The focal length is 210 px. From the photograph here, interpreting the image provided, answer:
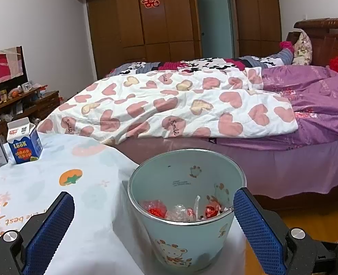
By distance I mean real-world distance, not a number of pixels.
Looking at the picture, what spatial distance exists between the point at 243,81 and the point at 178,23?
2288 mm

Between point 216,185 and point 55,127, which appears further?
point 55,127

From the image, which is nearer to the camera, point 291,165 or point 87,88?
point 291,165

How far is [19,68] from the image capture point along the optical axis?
79.41 inches

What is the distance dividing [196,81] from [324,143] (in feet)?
2.704

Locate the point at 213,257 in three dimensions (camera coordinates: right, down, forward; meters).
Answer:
(0.098, 0.254, 0.392)

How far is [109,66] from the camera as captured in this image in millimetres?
4022

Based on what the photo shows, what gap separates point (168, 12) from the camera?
2.929 m

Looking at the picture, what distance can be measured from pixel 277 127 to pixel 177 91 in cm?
61.6

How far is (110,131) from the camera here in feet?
3.145

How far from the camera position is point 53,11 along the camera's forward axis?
2.675 m

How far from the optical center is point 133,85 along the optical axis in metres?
1.291

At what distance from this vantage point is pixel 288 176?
844 millimetres

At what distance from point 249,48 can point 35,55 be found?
3244mm

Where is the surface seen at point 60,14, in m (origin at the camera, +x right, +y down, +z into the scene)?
(-1.843, -2.159, 2.876)

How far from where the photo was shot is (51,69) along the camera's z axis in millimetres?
2832

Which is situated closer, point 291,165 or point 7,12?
point 291,165

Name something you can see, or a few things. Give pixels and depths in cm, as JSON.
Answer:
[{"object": "bed", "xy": [222, 115], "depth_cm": 89.7}, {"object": "bin", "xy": [184, 210], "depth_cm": 38.8}, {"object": "blue carton", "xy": [25, 140], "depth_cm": 45.0}]
